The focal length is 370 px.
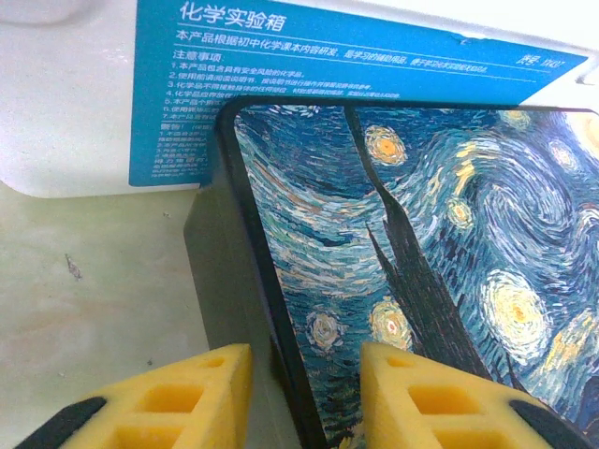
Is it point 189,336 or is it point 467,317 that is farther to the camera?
point 189,336

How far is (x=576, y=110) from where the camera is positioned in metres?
0.203

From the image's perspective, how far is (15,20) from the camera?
7.4 centimetres

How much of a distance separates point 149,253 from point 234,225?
8.0 centimetres

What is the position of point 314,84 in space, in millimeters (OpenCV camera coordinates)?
(5, -48, 126)

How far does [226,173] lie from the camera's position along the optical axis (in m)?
0.106

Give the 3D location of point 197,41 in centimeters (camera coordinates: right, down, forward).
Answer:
(-2.6, -4.8, 9.5)

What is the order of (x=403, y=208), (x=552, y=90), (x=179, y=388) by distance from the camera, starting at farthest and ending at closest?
(x=552, y=90)
(x=403, y=208)
(x=179, y=388)

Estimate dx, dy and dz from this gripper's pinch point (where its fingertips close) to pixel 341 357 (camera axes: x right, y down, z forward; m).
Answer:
(0.010, 0.004, -0.002)

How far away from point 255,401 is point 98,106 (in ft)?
0.317

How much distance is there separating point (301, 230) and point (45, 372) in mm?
113

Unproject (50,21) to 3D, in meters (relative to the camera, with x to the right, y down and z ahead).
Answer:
(-0.052, -0.043, 0.076)

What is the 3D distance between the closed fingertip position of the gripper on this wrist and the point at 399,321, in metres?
0.029

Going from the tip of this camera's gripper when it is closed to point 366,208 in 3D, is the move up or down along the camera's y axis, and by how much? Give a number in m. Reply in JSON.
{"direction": "up", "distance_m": 0.035}

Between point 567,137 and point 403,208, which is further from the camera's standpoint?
point 567,137

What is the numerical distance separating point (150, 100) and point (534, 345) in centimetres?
14.9

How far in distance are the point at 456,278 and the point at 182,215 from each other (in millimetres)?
125

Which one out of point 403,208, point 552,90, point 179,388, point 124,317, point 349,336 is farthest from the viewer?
point 552,90

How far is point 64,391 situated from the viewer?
0.444 ft

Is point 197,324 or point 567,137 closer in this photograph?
point 197,324

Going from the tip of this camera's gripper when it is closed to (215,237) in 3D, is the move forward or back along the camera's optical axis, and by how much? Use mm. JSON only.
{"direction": "forward", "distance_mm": 35}

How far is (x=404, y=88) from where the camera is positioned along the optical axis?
5.62 inches

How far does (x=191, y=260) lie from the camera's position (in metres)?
0.169

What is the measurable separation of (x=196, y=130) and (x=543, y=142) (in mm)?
161

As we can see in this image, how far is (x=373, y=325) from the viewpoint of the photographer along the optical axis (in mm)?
101

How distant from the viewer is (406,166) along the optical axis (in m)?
0.131

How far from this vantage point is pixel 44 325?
5.54 inches
